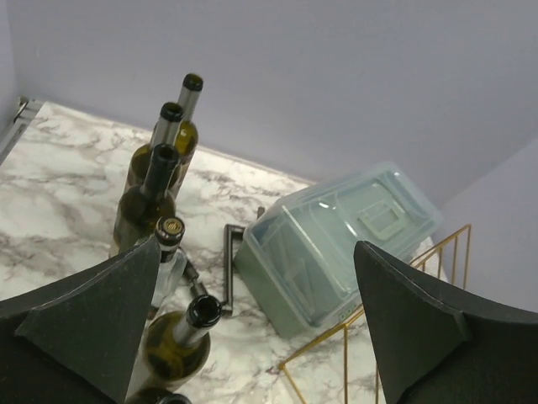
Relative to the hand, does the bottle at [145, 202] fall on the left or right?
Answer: left
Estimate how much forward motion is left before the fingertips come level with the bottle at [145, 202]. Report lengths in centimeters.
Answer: 18.4
